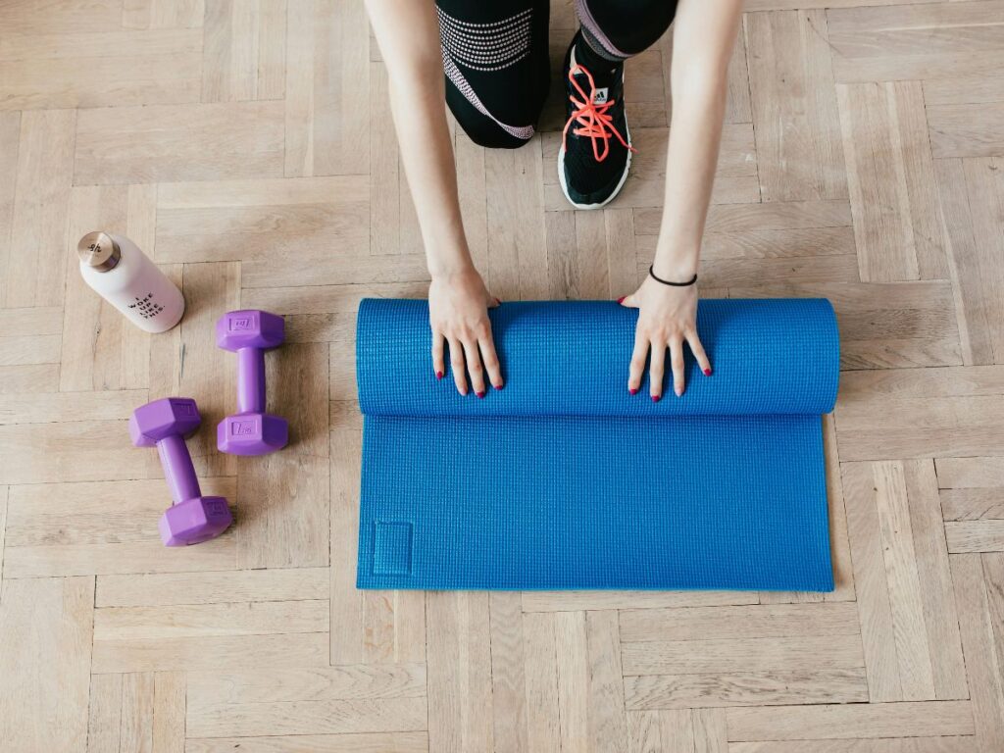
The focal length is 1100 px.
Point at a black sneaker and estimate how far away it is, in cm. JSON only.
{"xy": [592, 134], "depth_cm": 147.9}
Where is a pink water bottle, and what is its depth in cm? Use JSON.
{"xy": [129, 281], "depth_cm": 137.7}
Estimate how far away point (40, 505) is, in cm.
145.6
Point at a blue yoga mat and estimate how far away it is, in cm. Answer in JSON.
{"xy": [597, 452], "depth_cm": 141.8}
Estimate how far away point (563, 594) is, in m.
1.411
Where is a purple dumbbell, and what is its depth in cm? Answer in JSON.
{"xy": [178, 471], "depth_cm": 140.4}
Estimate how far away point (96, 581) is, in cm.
143.2
